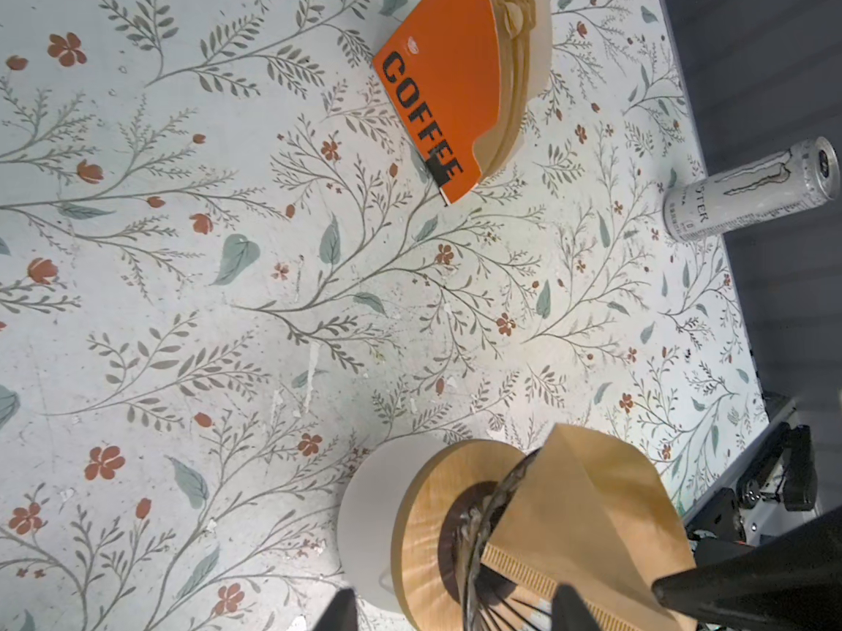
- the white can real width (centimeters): 5.4
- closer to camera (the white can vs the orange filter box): orange filter box
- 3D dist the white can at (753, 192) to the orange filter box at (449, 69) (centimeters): 32.7
